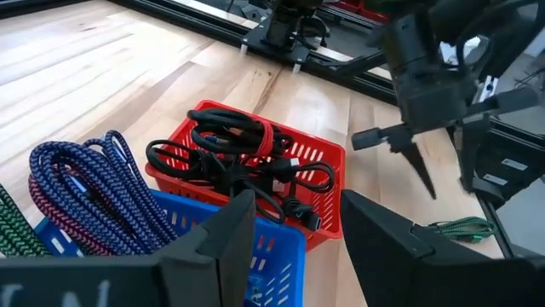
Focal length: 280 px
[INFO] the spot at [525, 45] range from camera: 43cm.
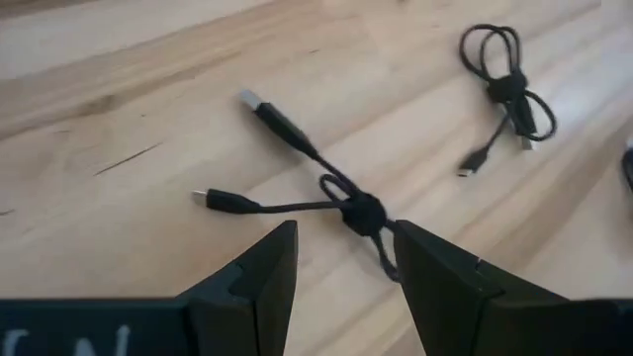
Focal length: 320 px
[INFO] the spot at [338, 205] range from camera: 17cm.
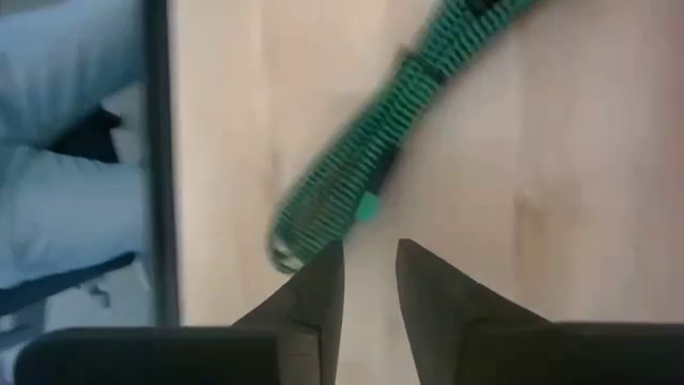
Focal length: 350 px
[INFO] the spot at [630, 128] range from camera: 11cm.
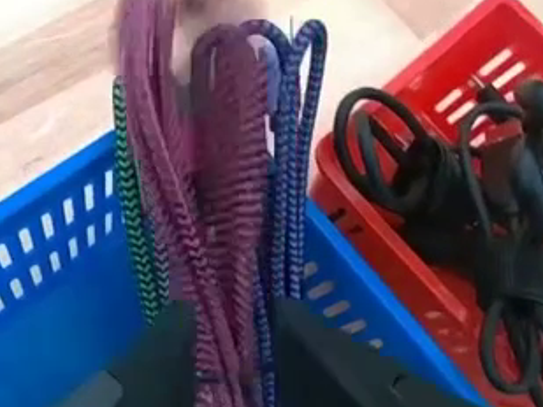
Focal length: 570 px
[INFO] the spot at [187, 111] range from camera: 14cm.
